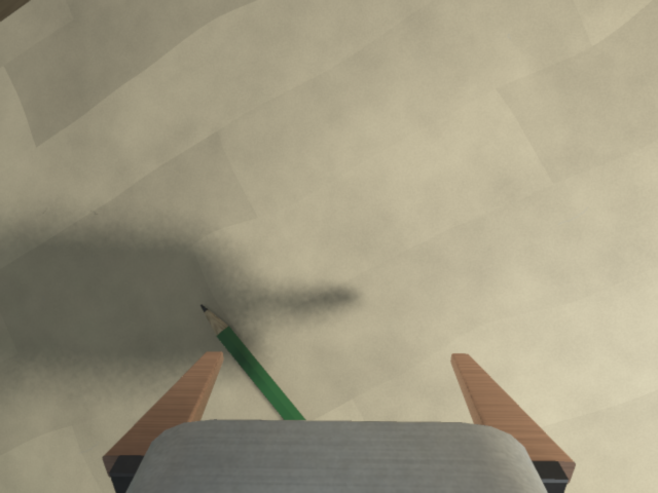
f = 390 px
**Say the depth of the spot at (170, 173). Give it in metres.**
The depth is 0.214 metres.

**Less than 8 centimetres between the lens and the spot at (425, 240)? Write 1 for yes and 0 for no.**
0

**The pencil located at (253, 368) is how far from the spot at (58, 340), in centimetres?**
Looks like 12.3 centimetres.

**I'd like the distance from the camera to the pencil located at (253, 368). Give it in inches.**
It's roughly 7.8 inches from the lens.

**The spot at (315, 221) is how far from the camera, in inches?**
Depth: 8.0 inches.

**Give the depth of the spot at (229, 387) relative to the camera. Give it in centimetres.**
21.1 centimetres.

